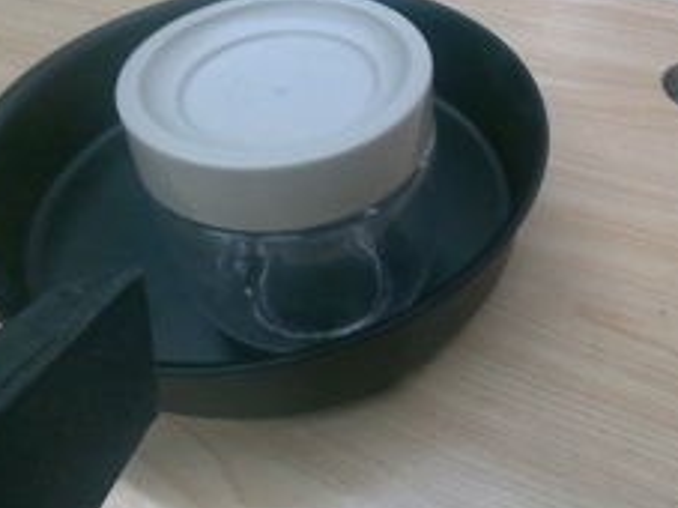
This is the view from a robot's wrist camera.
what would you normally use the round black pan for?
cooking or frying food

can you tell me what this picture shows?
a clear glass jar with an off-white lid sits in a round black pan on a light wooden table, with a dark gripper part at the lower left.

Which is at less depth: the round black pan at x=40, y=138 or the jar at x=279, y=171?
jar

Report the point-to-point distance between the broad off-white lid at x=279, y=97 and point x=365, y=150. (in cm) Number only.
3.7

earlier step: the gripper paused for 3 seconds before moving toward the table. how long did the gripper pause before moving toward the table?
3 seconds

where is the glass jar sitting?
the glass jar is sitting inside the round black pan.

